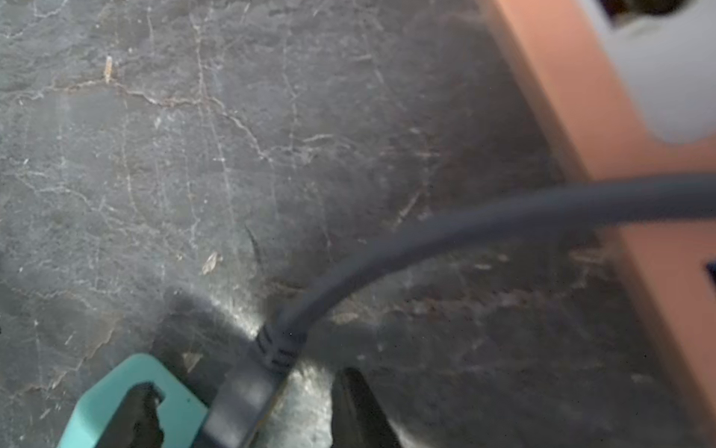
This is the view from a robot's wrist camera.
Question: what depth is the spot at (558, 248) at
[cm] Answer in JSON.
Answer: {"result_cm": 10.6}

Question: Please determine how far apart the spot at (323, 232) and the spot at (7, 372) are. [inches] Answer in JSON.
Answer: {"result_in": 4.6}

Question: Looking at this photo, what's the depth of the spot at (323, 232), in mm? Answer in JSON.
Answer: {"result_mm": 116}

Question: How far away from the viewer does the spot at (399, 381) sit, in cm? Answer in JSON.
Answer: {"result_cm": 11.8}

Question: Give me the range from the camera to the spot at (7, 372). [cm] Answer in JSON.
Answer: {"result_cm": 14.8}

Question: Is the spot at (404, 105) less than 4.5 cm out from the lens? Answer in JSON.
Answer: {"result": false}

